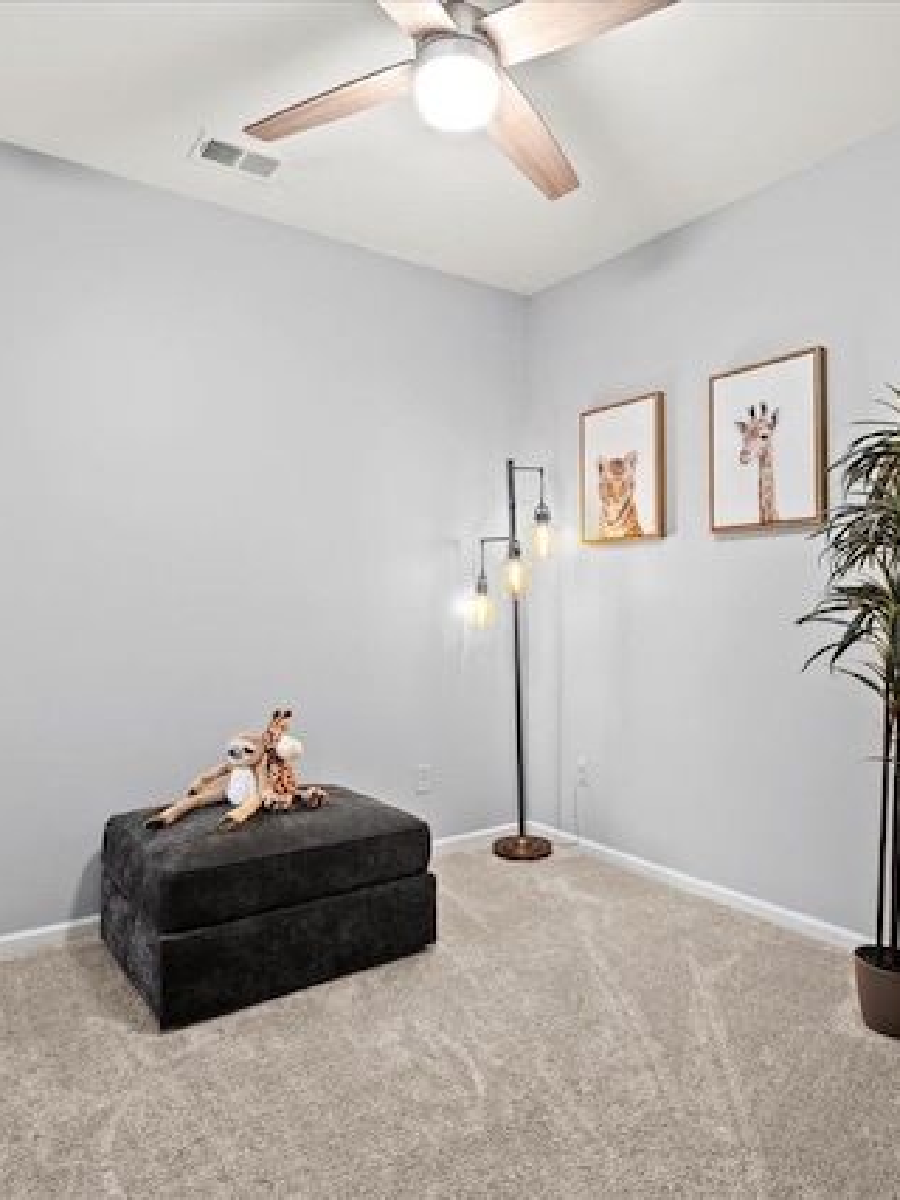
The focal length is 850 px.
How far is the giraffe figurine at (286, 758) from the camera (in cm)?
294.9
